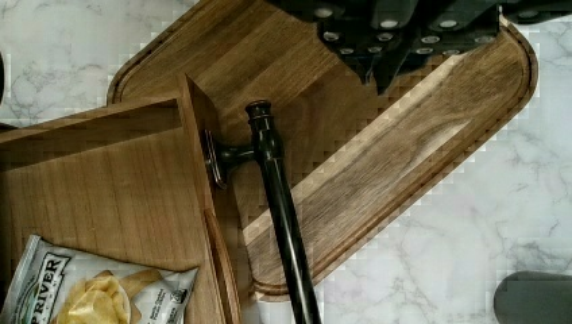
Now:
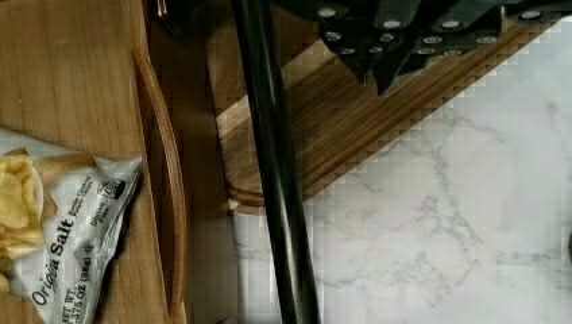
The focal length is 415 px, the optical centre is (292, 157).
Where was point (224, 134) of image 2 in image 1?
[249, 241]
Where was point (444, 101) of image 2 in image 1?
[401, 211]
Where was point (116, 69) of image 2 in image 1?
[168, 202]
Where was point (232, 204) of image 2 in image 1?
[259, 295]
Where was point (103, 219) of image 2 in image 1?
[174, 319]
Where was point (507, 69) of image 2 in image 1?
[441, 186]
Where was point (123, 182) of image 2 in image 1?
[186, 290]
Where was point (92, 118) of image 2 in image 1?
[151, 239]
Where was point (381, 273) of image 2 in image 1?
out of view
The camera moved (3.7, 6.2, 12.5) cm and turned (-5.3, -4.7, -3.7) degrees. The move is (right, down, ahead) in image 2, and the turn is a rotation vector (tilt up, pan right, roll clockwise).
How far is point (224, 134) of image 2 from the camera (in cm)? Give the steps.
In image 1: (249, 241)
Lens distortion: small
With the camera's turn undone = (249, 241) rotated by (5.3, 4.7, 3.7) degrees = (280, 200)
Parallax in y = 200 - 134 = 66 px
Pixels from centre = 200 - 157 = 43 px
Depth = (focal length * move down - pixels from centre * move ahead) / parallax = (415 * 6.2 - 43 * 12.5) / 66 = (2573 - 537.5) / 66 = 2035.5 / 66 = 30.8 cm
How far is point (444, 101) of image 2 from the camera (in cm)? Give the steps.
In image 1: (401, 211)
Lens distortion: small
With the camera's turn undone = (401, 211) rotated by (5.3, 4.7, 3.7) degrees = (435, 181)
Parallax in y = 181 - 101 = 80 px
Pixels from centre = 181 - 157 = 24 px
Depth = (focal length * move down - pixels from centre * move ahead) / parallax = (415 * 6.2 - 24 * 12.5) / 80 = (2573 - 300) / 80 = 2273 / 80 = 28.4 cm
